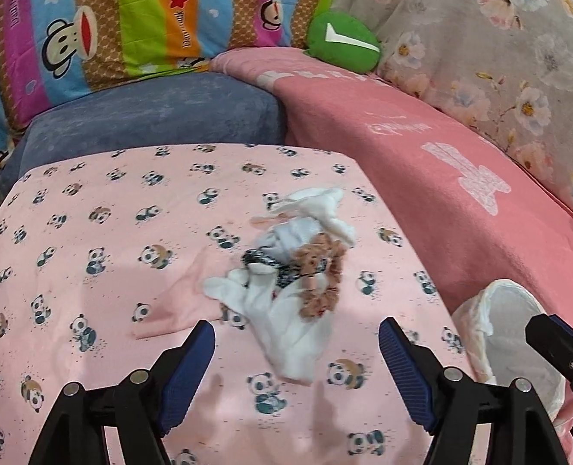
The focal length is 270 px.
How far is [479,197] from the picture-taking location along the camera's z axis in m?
0.40

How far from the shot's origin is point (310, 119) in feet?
2.00

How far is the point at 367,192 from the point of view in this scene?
0.40 metres

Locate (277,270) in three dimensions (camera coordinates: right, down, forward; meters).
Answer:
(-0.008, 0.033, 0.231)

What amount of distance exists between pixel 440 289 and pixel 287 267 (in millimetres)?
376

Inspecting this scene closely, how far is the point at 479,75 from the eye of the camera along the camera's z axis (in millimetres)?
667

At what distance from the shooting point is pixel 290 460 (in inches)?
5.63

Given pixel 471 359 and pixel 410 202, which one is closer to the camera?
pixel 471 359

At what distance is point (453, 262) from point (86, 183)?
0.63 m

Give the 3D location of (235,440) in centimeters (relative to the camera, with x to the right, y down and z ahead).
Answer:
(-4.0, 15.2, 14.9)

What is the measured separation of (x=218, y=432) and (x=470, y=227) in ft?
1.52

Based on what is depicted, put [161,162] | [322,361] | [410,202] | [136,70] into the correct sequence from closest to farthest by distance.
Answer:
[322,361], [161,162], [410,202], [136,70]

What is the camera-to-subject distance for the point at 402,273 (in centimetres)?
29.2

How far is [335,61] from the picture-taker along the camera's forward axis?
0.98 m

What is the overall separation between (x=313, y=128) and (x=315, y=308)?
0.51 m

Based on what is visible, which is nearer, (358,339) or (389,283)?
(358,339)

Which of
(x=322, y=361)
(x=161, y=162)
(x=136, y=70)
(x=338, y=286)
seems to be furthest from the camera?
(x=136, y=70)

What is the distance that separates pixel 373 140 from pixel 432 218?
0.19 metres

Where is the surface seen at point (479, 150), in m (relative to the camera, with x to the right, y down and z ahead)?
(0.594, -0.270, 0.638)

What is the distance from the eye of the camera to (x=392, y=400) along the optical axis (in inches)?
7.32

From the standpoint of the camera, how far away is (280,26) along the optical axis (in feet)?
2.75

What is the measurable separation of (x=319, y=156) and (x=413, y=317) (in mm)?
311

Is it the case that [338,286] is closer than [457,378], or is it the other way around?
[457,378]
